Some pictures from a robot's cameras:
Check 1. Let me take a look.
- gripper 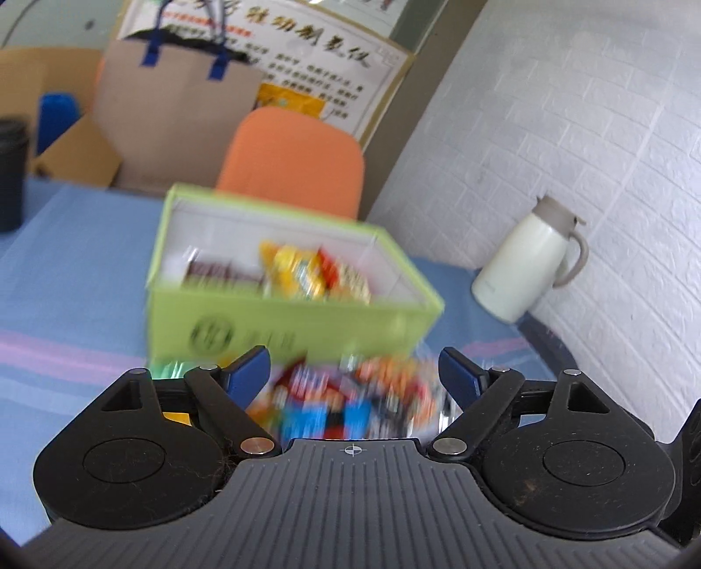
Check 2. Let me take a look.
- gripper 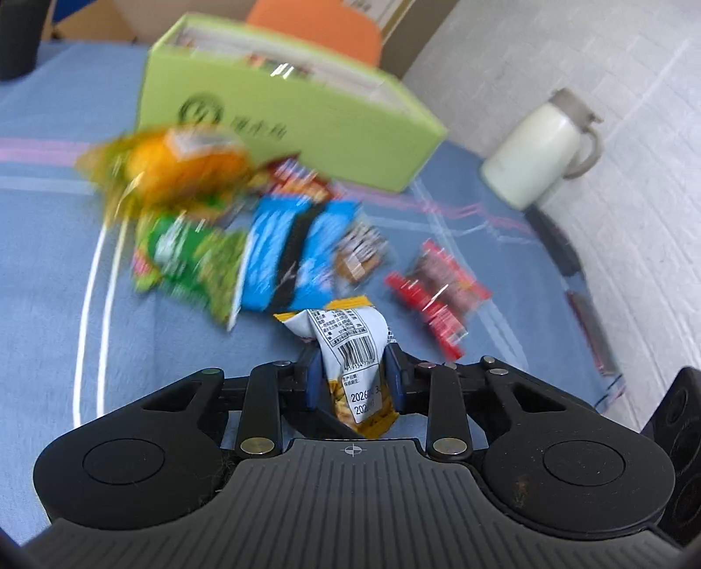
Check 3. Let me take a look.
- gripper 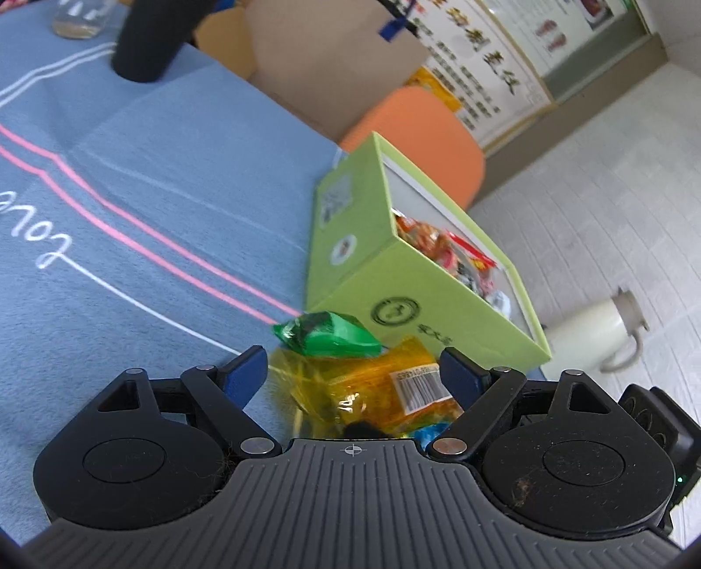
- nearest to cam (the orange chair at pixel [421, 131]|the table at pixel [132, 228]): the table
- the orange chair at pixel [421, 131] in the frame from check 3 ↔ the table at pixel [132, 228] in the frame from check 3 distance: 25.8 inches
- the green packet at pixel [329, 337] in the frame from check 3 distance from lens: 6.9 inches
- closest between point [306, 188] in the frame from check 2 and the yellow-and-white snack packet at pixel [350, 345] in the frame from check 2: the yellow-and-white snack packet at pixel [350, 345] in the frame from check 2
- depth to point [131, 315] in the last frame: 5.3 inches
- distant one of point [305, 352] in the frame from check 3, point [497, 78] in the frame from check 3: point [497, 78] in the frame from check 3
